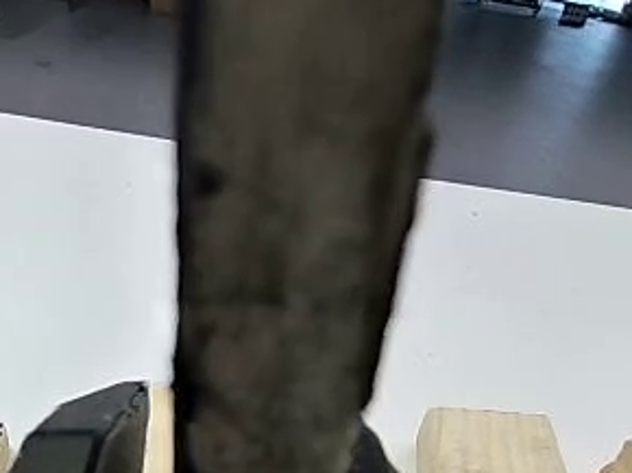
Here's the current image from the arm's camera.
- the thin dark stick seen at (288, 138) compared to the surface at (591, 456), nearer: the thin dark stick seen at (288, 138)
- estimated depth of the surface at (585, 428): 10 inches
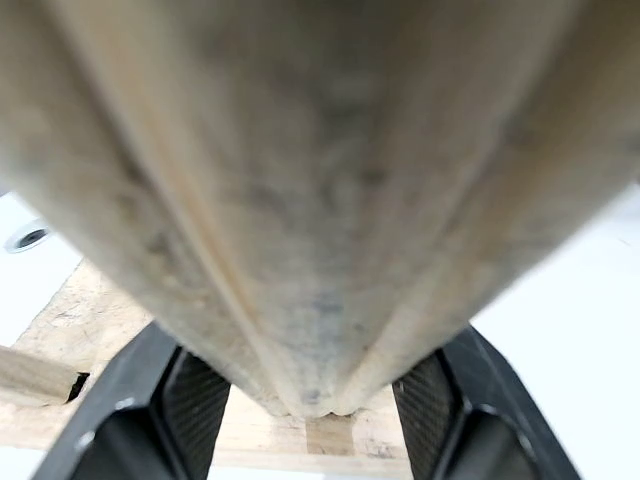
- estimated depth of the surface at (57, 408): 6 inches
